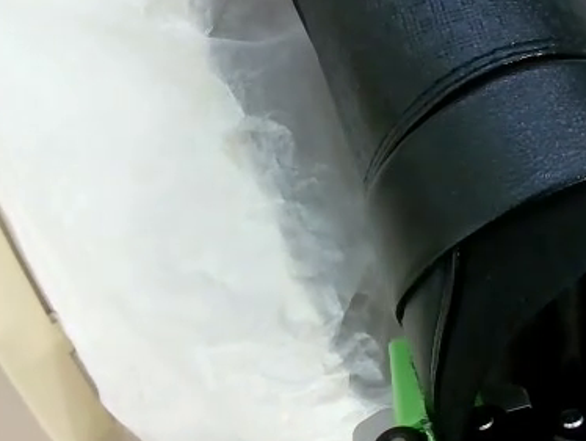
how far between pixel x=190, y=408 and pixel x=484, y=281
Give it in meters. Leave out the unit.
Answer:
0.199
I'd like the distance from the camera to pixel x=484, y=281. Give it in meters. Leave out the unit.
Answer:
0.084
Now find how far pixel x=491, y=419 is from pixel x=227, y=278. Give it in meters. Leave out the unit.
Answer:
0.109
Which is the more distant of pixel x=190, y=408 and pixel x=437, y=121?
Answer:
pixel x=190, y=408
